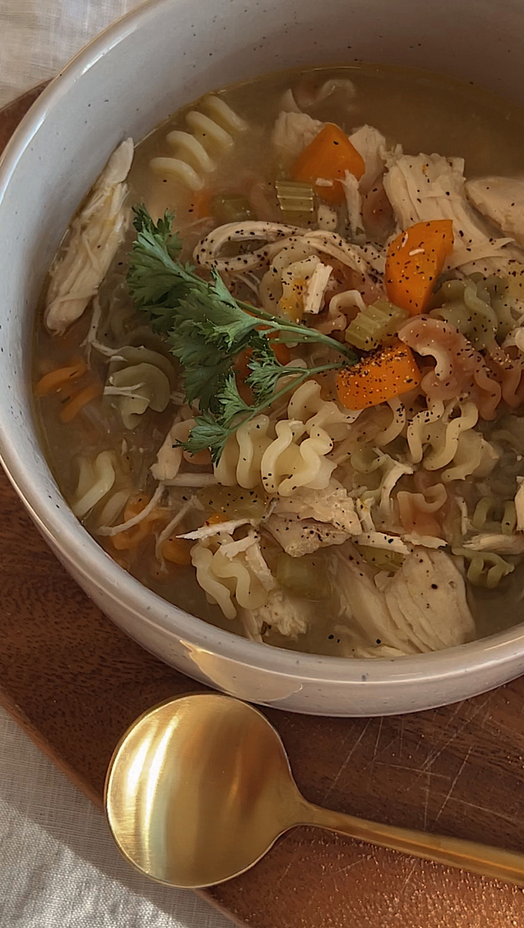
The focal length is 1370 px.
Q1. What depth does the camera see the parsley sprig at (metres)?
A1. 0.296 meters

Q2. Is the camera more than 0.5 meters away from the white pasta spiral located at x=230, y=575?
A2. no

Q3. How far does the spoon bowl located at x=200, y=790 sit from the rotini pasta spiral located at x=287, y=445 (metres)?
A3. 0.077 meters

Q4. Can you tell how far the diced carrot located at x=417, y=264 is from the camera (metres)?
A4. 0.320 meters

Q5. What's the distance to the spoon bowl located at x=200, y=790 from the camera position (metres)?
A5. 0.289 meters

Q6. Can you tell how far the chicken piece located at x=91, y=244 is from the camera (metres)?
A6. 0.328 meters

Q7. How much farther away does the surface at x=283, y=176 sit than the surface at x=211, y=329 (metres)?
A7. 0.048 meters

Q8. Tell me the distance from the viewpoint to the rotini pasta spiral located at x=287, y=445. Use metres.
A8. 0.306 meters

